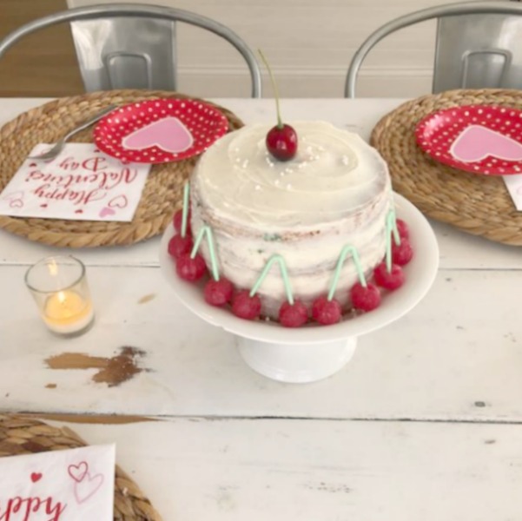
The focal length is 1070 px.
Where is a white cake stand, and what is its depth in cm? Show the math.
Location: (316, 339)
Endpoints: (207, 321), (433, 280)
Size in pixels = √((433 - 207)² + (321 - 280)²) = 230 px
True size ≈ 20.6 cm
Depth = focal length · true size / size in pixels = 1070 · 20.6 / 230 = 95.8 cm
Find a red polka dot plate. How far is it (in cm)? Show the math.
Location: (160, 129)
Endpoints: (94, 136), (227, 122)
Size in pixels = √((227 - 94)² + (136 - 122)²) = 134 px
True size ≈ 16.1 cm
Depth = focal length · true size / size in pixels = 1070 · 16.1 / 134 = 128.6 cm
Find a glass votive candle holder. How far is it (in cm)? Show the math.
Location: (62, 294)
Endpoints: (46, 258), (78, 333)
Size in pixels = √((78 - 46)² + (333 - 258)²) = 82 px
True size ≈ 7.9 cm
Depth = focal length · true size / size in pixels = 1070 · 7.9 / 82 = 103.1 cm
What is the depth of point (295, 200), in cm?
89.7
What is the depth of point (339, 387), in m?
0.976
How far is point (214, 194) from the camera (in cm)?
91.1
